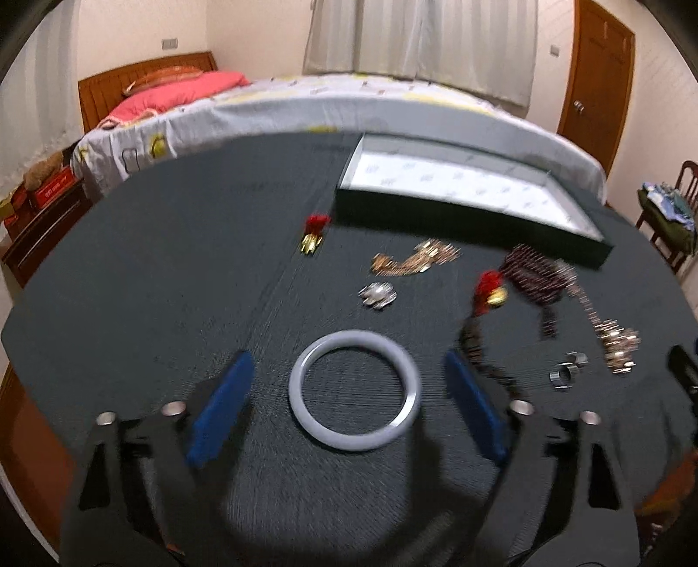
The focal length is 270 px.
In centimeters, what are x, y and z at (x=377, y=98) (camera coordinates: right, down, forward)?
(6.7, -43.4, 52.9)

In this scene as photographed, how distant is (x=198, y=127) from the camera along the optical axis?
1.946 feet

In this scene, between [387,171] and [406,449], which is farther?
[387,171]

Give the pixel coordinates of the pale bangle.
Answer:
[354,393]

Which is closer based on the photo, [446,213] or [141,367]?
[141,367]

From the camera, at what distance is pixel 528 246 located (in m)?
0.220

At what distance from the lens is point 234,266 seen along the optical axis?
0.666 ft

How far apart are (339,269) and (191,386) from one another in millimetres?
133

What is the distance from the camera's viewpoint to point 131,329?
0.153m

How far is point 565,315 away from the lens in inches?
6.83

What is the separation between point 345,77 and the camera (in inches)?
49.40

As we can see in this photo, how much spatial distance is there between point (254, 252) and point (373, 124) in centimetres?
50.6

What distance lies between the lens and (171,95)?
78.4 centimetres

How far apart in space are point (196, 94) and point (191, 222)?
1.208 meters

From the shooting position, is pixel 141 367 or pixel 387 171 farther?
pixel 387 171

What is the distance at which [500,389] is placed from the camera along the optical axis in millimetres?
77

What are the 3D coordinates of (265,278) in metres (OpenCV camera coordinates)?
(-0.063, -0.003, 0.195)

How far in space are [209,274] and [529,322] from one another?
25.3 centimetres
